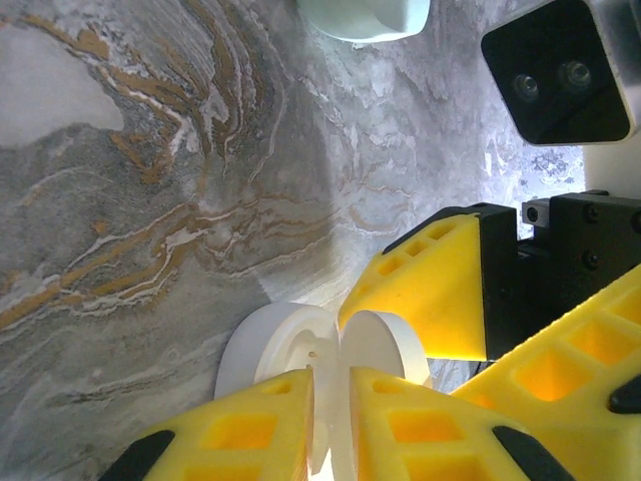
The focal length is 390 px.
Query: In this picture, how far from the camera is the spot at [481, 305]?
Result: Approx. 0.147 metres
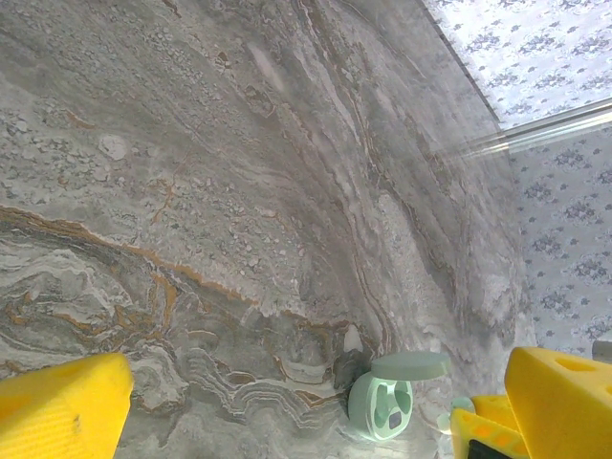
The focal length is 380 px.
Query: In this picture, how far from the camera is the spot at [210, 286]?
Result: Approx. 0.171 metres
